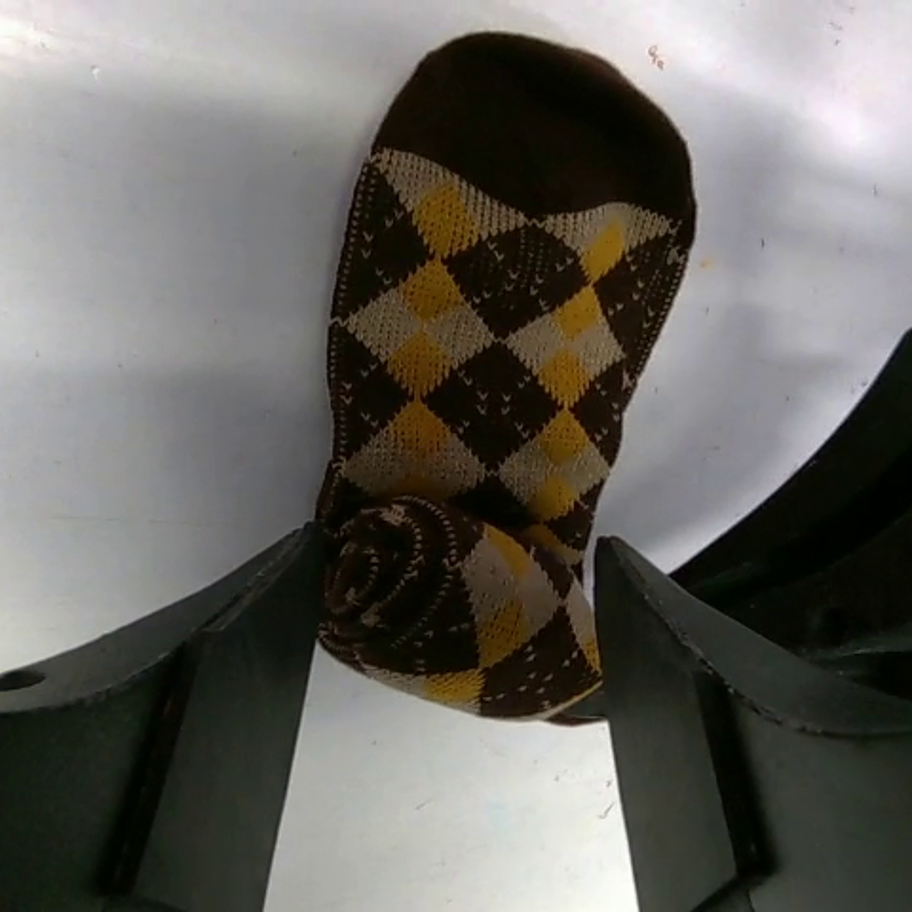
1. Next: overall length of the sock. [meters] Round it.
Around 0.14 m long.
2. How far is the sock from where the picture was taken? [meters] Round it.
I'd say 0.16 m.
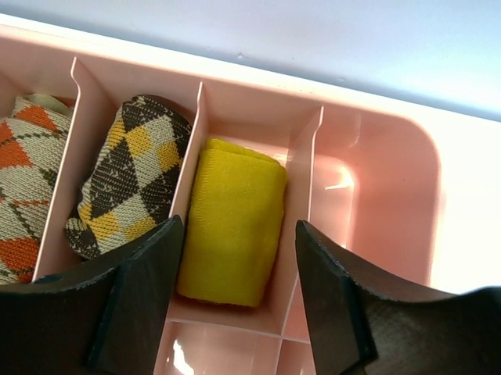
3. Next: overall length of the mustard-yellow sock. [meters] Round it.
Around 0.08 m long.
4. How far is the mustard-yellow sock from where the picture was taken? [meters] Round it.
I'd say 0.16 m.
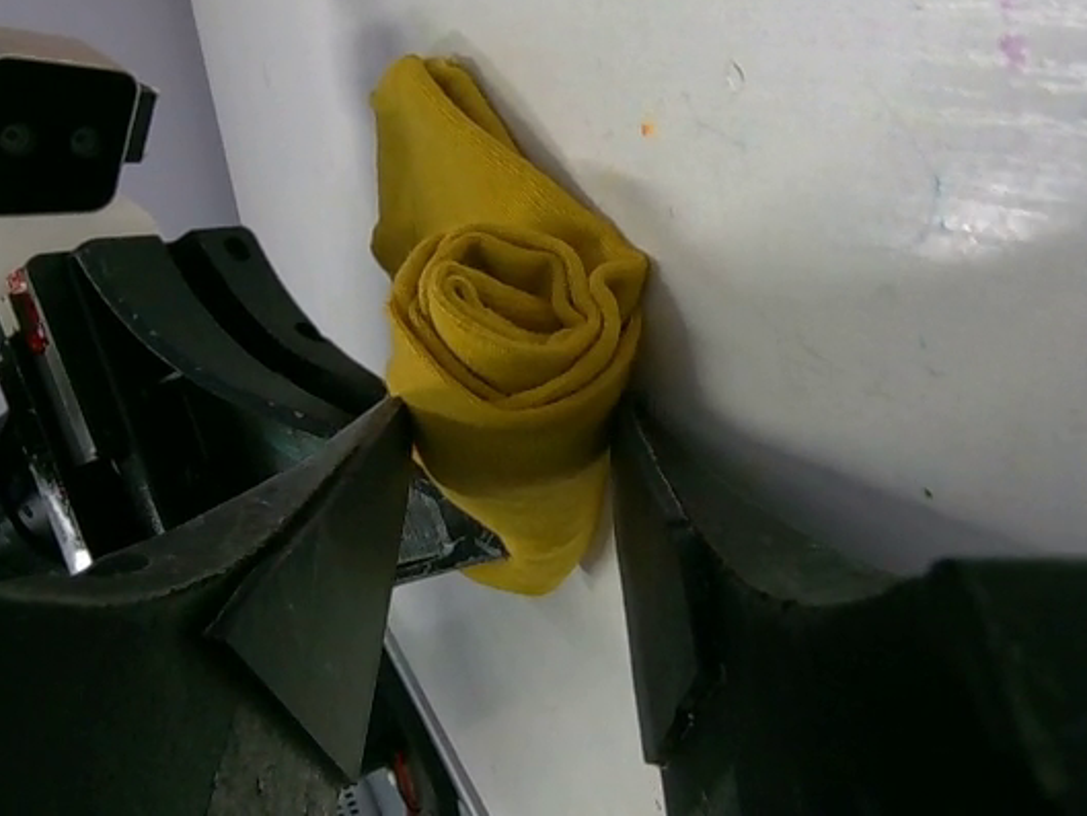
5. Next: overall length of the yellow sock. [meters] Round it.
Around 0.10 m long.
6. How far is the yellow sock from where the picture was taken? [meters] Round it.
I'd say 0.13 m.
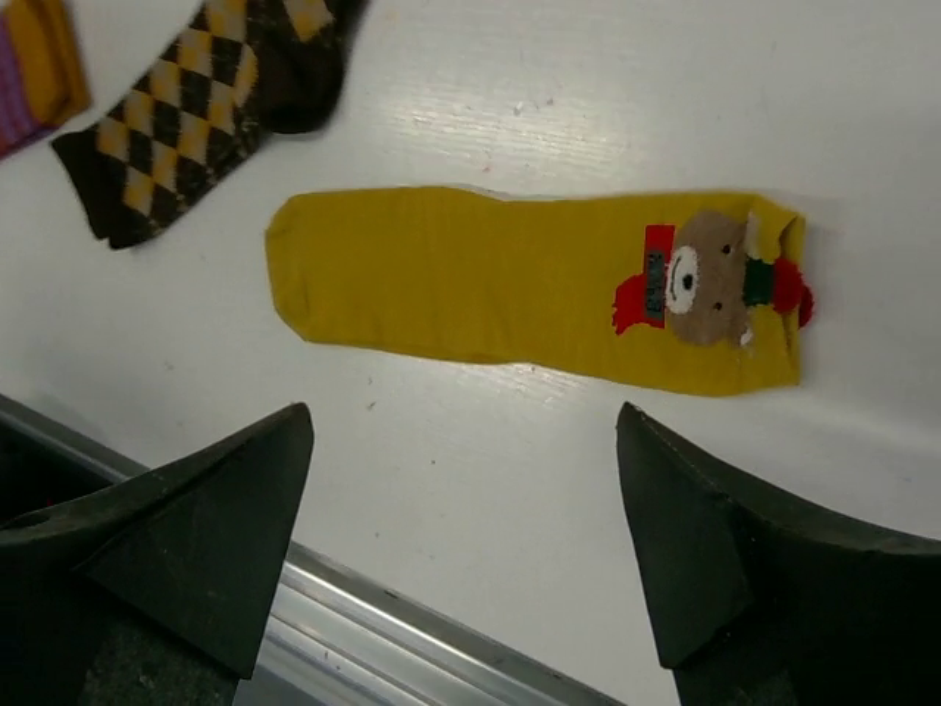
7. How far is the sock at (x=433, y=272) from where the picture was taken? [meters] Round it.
I'd say 0.30 m.
